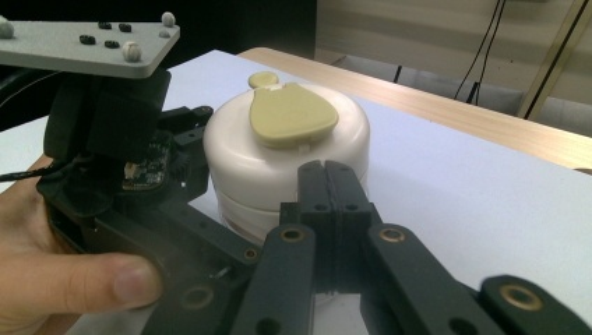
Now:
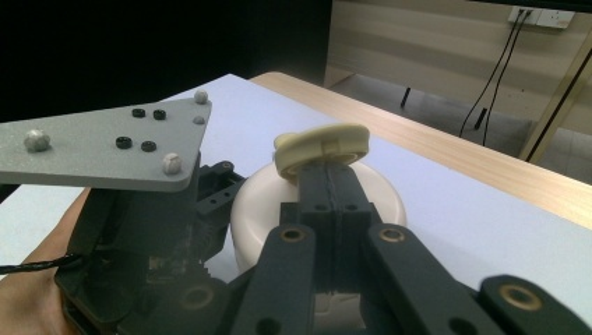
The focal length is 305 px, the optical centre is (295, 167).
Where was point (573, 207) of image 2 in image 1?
[552, 151]
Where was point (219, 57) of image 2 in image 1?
[206, 40]
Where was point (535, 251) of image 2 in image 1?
[514, 187]
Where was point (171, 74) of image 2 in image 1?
hidden
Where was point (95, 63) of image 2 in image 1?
hidden
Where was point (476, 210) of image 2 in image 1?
[459, 155]
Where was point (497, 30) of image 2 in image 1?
[484, 0]
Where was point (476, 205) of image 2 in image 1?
[459, 151]
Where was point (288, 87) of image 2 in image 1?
[275, 60]
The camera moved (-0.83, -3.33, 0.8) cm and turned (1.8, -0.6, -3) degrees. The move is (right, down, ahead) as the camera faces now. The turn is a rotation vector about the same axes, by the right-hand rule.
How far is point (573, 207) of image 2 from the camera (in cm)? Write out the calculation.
In image 1: (552, 151)
Lens distortion: small
Without the rotation = (552, 151) rotated by (-1.8, 0.6, 3) degrees = (558, 174)
Shift in y = 174 - 207 = -33 px
Pixels from centre = 174 - 167 = 7 px
Depth = (focal length * move down - pixels from centre * move ahead) / shift = (305 * (-3.33) - 7 * 0.8) / (-33) = (-1015.65 - 5.6) / (-33) = -1021.25 / (-33) = 30.9 cm
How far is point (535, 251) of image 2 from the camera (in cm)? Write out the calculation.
In image 1: (514, 187)
Lens distortion: small
Without the rotation = (514, 187) rotated by (-1.8, 0.6, 3) degrees = (518, 208)
Shift in y = 208 - 251 = -43 px
Pixels from centre = 208 - 167 = 41 px
Depth = (focal length * move down - pixels from centre * move ahead) / shift = (305 * (-3.33) - 41 * 0.8) / (-43) = (-1015.65 - 32.8) / (-43) = -1048.45 / (-43) = 24.4 cm
